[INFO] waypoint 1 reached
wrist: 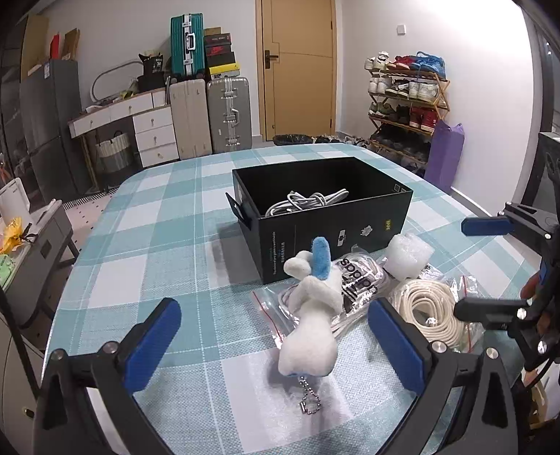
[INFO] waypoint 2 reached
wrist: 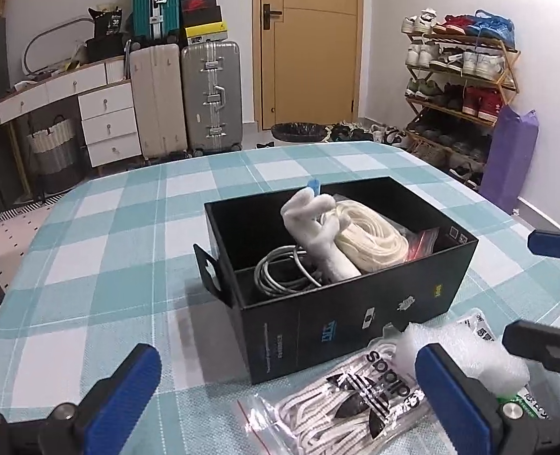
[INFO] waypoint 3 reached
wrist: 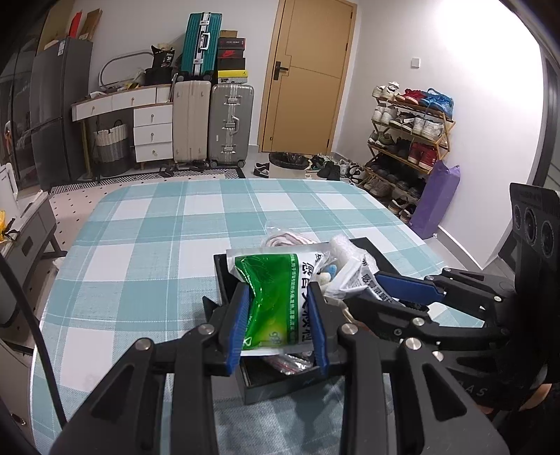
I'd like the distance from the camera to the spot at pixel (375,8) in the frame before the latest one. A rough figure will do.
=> Close to 1793 mm.
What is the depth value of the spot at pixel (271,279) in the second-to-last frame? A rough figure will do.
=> That's 220 mm.
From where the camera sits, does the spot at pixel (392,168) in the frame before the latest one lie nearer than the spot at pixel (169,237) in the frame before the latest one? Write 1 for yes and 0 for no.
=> 0
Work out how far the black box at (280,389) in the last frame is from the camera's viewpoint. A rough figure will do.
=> Roughly 122 mm.
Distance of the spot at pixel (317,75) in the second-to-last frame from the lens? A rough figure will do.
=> Estimated at 2052 mm.
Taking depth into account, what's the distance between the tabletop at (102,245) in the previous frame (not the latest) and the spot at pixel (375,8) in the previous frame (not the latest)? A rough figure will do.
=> About 2442 mm apart.
